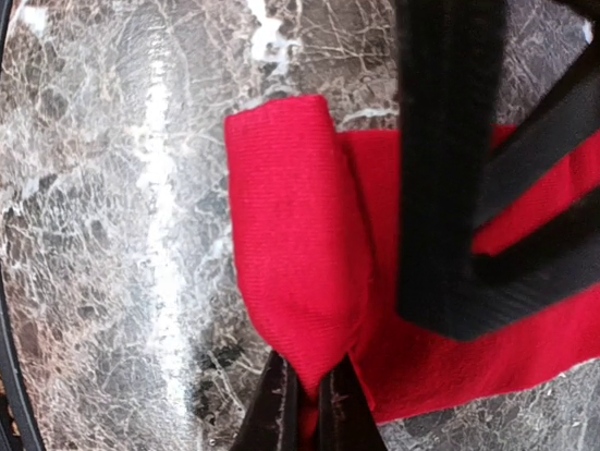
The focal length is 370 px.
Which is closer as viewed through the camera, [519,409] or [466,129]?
[466,129]

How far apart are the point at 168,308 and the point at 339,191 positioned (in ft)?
0.179

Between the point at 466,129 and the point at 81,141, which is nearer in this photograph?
the point at 466,129

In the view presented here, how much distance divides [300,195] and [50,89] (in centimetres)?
8.0

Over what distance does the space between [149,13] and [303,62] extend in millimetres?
45

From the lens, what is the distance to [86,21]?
8.5 cm

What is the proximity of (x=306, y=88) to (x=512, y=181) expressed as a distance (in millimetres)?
54

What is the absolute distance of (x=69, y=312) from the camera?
0.091 m

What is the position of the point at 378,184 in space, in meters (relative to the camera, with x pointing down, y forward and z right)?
(-0.010, 0.088, 0.019)

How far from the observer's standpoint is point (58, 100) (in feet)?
0.282

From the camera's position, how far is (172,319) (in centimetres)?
9.2

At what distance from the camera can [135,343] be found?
0.303ft

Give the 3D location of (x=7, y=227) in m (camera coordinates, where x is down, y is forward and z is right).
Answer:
(0.000, 0.088, -0.087)

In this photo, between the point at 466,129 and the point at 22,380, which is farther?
the point at 22,380

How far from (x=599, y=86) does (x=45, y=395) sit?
0.168 m

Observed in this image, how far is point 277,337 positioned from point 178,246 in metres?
0.037

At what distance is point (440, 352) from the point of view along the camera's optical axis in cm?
9.2

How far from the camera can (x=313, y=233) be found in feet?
0.232

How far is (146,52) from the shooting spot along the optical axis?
0.087 m

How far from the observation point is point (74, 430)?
94 millimetres

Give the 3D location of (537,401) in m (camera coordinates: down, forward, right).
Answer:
(0.061, 0.101, 0.082)
